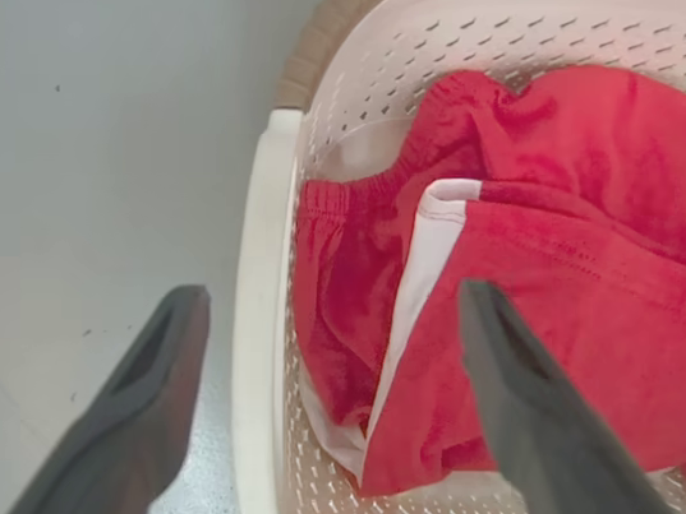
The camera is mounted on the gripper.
The depth at pixel [507, 183] is twenty-four centimetres.
From the viewpoint of this photo, pixel [645, 100] is twenty-four centimetres away.
The camera is separated from pixel [663, 267] by twenty-three centimetres.
Depth-wise, pixel [233, 18] exceeds pixel [634, 375] by nine centimetres.
